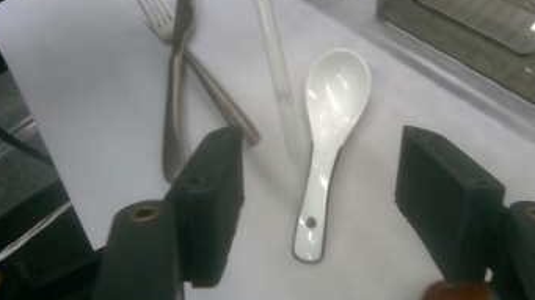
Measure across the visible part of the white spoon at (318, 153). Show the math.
True size ≈ 12.3 cm
Opposite edges: (295, 234), (349, 51)
Size in the image = √((349 − 295)² + (234 − 51)²) = 191 px
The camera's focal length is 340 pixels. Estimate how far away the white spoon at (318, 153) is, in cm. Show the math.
Distance from the camera = focal length × true size / size in the image = 340 × 12.3 / 191 = 21.9 cm
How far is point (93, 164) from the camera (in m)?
0.247
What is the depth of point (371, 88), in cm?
22.0
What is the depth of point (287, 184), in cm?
21.3
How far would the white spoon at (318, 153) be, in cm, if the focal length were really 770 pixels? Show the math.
Distance from the camera = focal length × true size / size in the image = 770 × 12.3 / 191 = 49.6 cm
